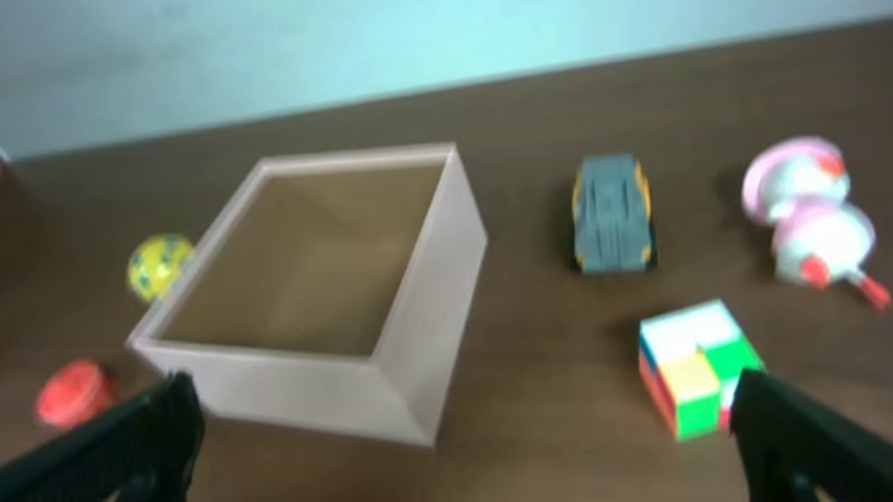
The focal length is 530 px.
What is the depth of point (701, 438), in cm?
30.3
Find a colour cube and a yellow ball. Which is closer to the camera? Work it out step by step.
Colour cube: at (696, 354), depth ≈ 28.7 cm
Yellow ball: at (162, 254), depth ≈ 48.5 cm
Depths: 28.7 < 48.5
Closer to the camera: colour cube
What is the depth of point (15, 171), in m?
0.90
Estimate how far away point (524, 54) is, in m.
0.66
